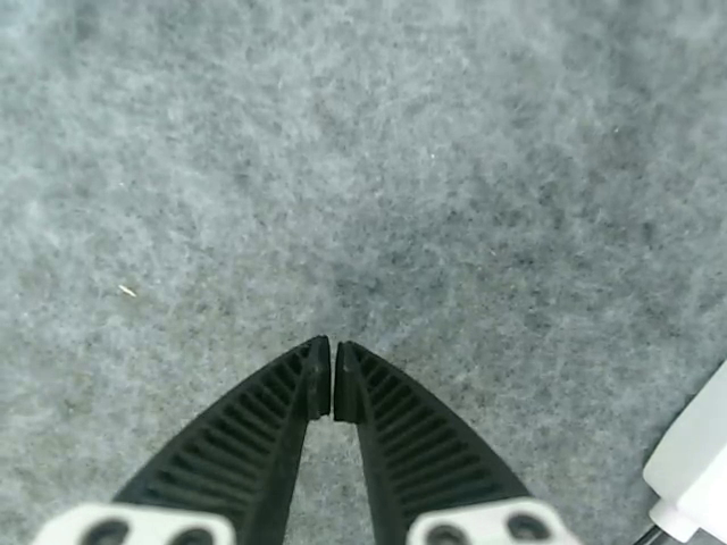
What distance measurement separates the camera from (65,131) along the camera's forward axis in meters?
0.122

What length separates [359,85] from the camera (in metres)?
0.124

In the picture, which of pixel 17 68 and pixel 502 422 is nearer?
pixel 17 68

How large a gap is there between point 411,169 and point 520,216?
0.031 meters

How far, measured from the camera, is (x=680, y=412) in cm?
14.9

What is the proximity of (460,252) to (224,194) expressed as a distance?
0.203 feet

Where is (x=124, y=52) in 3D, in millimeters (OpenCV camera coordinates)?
(-54, -49, 119)

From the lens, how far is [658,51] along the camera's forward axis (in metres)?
0.127

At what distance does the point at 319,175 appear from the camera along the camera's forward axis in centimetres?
12.8

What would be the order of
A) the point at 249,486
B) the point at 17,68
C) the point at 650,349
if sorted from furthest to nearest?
the point at 650,349
the point at 17,68
the point at 249,486

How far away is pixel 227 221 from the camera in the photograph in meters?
0.129

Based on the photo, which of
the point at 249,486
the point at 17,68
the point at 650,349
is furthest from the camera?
the point at 650,349

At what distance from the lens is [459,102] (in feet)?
0.414

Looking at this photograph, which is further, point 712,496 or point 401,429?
point 712,496

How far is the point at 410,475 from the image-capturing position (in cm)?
8.6

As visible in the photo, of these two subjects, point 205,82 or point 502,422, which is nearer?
point 205,82

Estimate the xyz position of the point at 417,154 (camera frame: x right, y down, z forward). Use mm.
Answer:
(15, -28, 128)

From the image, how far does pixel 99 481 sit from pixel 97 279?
0.057m

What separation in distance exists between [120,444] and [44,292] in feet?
0.149

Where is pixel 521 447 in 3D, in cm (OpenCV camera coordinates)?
(4.7, 5.2, 14.8)

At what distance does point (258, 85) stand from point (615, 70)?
3.43 inches

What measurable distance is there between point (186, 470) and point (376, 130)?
0.085m

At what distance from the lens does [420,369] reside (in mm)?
141
